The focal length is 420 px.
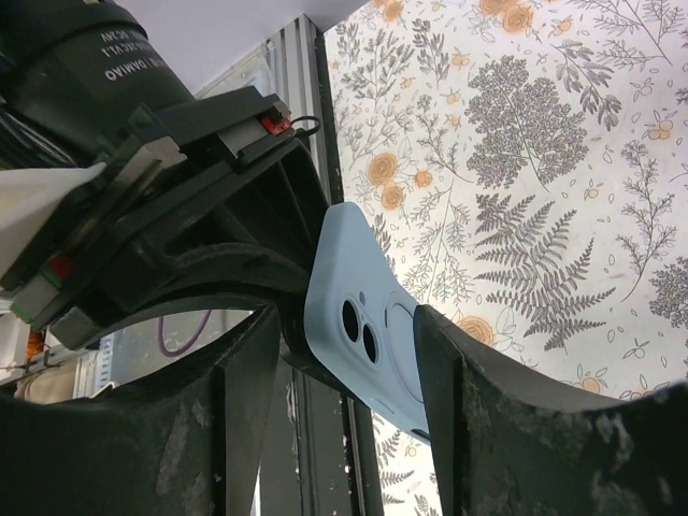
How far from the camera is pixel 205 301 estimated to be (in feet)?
0.50

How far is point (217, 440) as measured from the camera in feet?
0.28

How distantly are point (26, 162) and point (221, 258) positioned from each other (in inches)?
2.34

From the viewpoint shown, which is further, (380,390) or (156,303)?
(380,390)

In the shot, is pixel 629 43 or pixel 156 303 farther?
pixel 629 43

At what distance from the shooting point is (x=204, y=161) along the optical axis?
132mm

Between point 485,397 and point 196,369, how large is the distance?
0.06 meters

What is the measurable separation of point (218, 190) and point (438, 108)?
390 mm

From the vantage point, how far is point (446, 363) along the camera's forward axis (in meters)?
0.10

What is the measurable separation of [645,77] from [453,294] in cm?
24.1

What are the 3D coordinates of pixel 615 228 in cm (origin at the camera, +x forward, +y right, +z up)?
(33.2, 21.3, 2.7)

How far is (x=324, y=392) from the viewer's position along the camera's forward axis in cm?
44.8

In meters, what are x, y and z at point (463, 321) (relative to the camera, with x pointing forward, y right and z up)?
(0.383, 0.105, -0.054)

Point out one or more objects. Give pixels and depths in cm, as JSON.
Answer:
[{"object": "phone case", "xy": [359, 328], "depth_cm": 15.8}]

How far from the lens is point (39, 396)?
0.95m

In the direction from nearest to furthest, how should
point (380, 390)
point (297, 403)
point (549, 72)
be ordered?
point (380, 390) < point (549, 72) < point (297, 403)

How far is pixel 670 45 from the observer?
34.2 centimetres

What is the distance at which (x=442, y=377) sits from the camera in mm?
106
